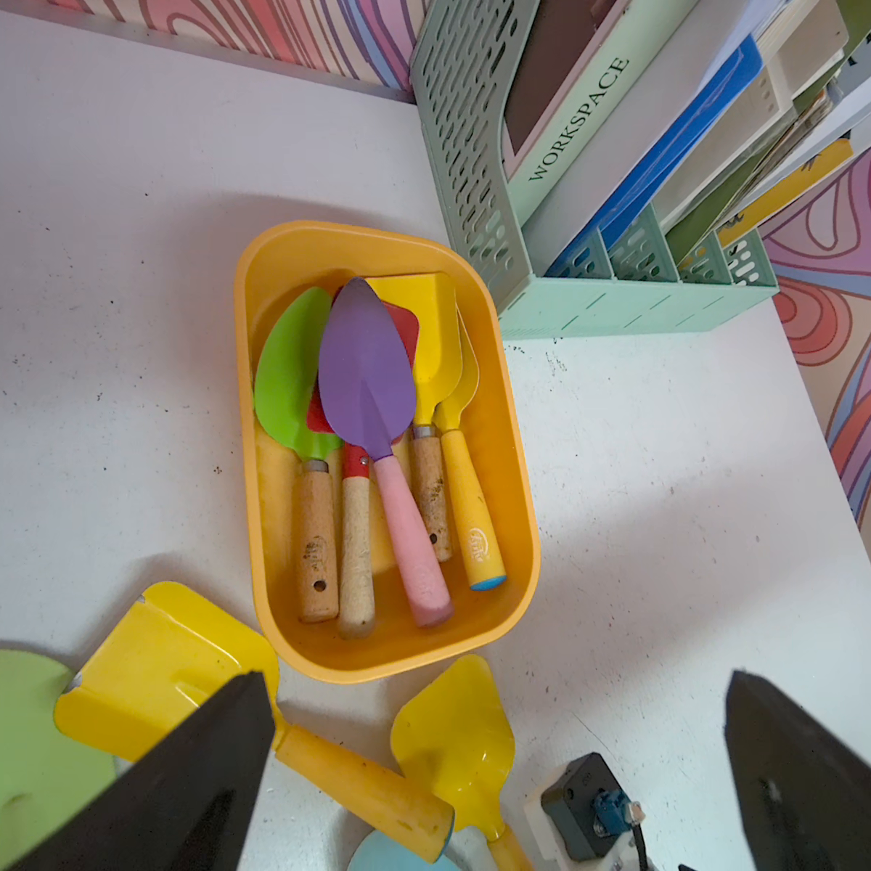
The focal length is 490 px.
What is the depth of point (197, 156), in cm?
33.7
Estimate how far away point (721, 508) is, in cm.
50.5
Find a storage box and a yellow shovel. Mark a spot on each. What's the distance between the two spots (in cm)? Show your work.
Storage box: at (522, 483), depth: about 31.7 cm
Yellow shovel: at (459, 731), depth: about 30.8 cm
Gap across the image: about 15.1 cm
Depth gap = 31.7 - 30.8 = 0.9 cm
Distance = sqrt(gap across the image^2 + depth gap^2) = sqrt(15.1^2 + 0.9^2) = 15.1 cm
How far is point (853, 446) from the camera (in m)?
0.674
